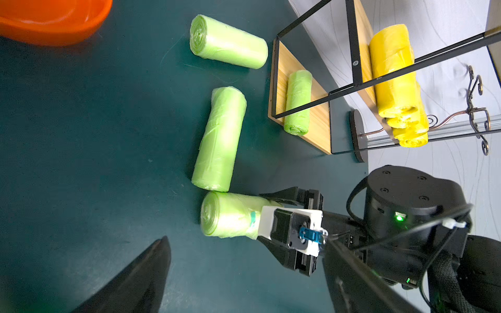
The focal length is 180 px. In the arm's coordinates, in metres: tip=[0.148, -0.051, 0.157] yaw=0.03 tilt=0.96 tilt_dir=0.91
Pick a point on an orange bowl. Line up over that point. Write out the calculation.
Orange bowl: at (84, 15)
Going straight down, the gripper lands at: (160, 219)
Gap right in the image ≈ -0.094 m
Gap up in the image ≈ 0.183 m
Image right, in the arm's axes = (cos(yaw), sin(yaw)) = (cos(0.03), sin(0.03)) = (1.000, 0.030)
Image up, in the arm's axes = (-sin(yaw), cos(yaw)) = (-0.030, 1.000)
Move = gap right * image right + gap up * image up = -0.094 * (1.000, 0.030) + 0.183 * (-0.030, 1.000) = (-0.099, 0.180) m
Target = tip + move = (0.148, -0.051) + (-0.099, 0.180) = (0.049, 0.129) m
Distance to move = sqrt((-0.099)^2 + 0.180^2) = 0.205 m
Lined up before the move (within 0.02 m)? 0.205 >= 0.02, so no
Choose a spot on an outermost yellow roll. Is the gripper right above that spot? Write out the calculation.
Outermost yellow roll: at (392, 53)
Going straight down, the gripper lands at: (160, 219)
Gap right in the image ≈ 0.255 m
Gap up in the image ≈ 0.224 m
Image right, in the arm's axes = (cos(yaw), sin(yaw)) = (cos(0.03), sin(0.03)) = (1.000, 0.030)
Image up, in the arm's axes = (-sin(yaw), cos(yaw)) = (-0.030, 1.000)
Move = gap right * image right + gap up * image up = 0.255 * (1.000, 0.030) + 0.224 * (-0.030, 1.000) = (0.248, 0.232) m
Target = tip + move = (0.148, -0.051) + (0.248, 0.232) = (0.396, 0.181) m
Distance to move = sqrt(0.248^2 + 0.232^2) = 0.340 m
Lined up (within 0.02 m)? 0.340 >= 0.02, so no
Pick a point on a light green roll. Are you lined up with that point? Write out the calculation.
Light green roll: at (230, 212)
Going straight down, the gripper lands at: (160, 219)
Gap right in the image ≈ 0.068 m
Gap up in the image ≈ 0.006 m
Image right, in the arm's axes = (cos(yaw), sin(yaw)) = (cos(0.03), sin(0.03)) = (1.000, 0.030)
Image up, in the arm's axes = (-sin(yaw), cos(yaw)) = (-0.030, 1.000)
Move = gap right * image right + gap up * image up = 0.068 * (1.000, 0.030) + 0.006 * (-0.030, 1.000) = (0.068, 0.008) m
Target = tip + move = (0.148, -0.051) + (0.068, 0.008) = (0.216, -0.043) m
Distance to move = sqrt(0.068^2 + 0.008^2) = 0.068 m
Lined up (within 0.02 m)? 0.068 >= 0.02, so no
